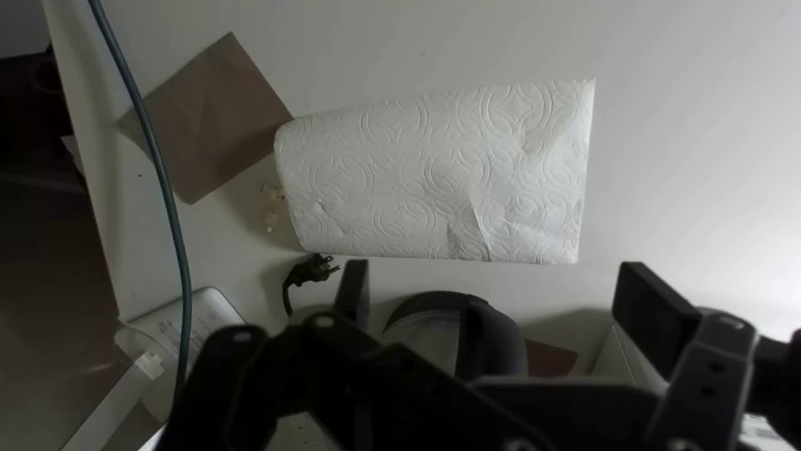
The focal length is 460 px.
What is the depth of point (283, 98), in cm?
43.3
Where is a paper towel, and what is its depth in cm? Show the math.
Position in the image: (435, 176)
Edges: (278, 171), (585, 171)
Apparent size = 585 - 278 = 307 px
Real size: about 28.2 cm
Distance = focal length * real size / apparent size = 460 * 28.2 / 307 = 42.3 cm
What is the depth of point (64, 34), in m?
0.439
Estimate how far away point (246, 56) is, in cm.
42.0
